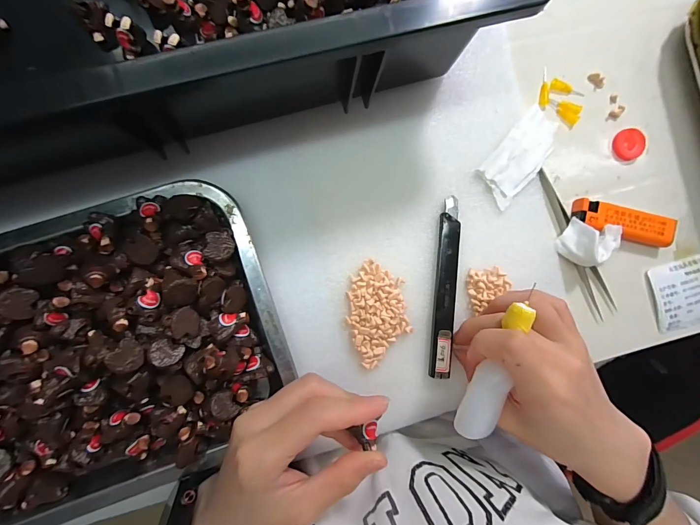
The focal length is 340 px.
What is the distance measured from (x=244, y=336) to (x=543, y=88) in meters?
0.30

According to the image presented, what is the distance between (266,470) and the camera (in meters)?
0.17

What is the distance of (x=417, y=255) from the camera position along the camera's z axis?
0.26m

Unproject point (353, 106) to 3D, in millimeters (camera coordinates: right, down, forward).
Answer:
(2, -116, 253)

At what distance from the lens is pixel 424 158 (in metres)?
0.26

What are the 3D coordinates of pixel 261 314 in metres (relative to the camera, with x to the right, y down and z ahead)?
(-0.060, 0.035, 0.231)

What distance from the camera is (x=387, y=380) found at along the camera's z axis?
0.26 meters

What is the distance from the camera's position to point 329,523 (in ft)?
0.68

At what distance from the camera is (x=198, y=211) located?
21.9 cm

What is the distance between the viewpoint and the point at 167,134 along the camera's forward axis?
0.722 ft

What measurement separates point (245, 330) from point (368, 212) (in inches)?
4.85

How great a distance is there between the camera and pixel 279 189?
245 millimetres

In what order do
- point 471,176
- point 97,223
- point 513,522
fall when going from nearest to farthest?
point 513,522 < point 97,223 < point 471,176

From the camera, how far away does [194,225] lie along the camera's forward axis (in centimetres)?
21.9

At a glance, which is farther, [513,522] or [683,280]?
[683,280]

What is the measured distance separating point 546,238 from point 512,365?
13.0cm

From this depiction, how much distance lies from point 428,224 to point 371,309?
78 millimetres

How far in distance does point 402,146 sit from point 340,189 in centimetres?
5.9

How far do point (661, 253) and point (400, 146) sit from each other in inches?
9.28

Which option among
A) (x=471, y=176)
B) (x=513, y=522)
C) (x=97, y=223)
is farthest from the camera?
(x=471, y=176)

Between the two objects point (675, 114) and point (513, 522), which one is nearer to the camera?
point (513, 522)

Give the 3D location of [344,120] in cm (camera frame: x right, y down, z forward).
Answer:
(-0.4, -10.5, 25.3)

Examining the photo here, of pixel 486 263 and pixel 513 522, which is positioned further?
pixel 486 263
